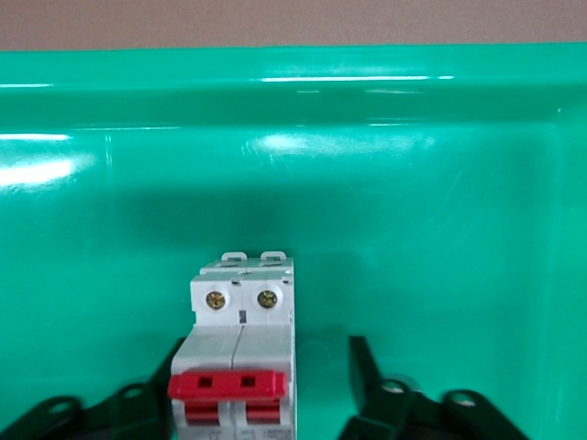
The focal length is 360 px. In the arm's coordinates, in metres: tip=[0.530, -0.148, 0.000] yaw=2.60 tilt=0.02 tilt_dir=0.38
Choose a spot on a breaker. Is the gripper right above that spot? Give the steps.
Breaker: pixel (240, 330)
Where the gripper would land: (273, 344)
Error right in the image ≈ -0.008 m
Error up in the image ≈ 0.027 m
Image right, in the arm's axes = (cos(yaw), sin(yaw)) = (cos(2.60), sin(2.60)) = (-0.857, 0.516)
Image up, in the arm's axes = (-sin(yaw), cos(yaw)) = (-0.516, -0.857)
Move = error right × image right + error up × image up = -0.008 × (-0.857, 0.516) + 0.027 × (-0.516, -0.857) = (-0.007, -0.027) m
New position = tip + move = (0.530, -0.148) + (-0.007, -0.027) = (0.523, -0.175) m
Length of the move = √((-0.007)² + (-0.027)²) = 0.028 m
Lined up (within 0.02 m)? 0.028 ≥ 0.02, so no
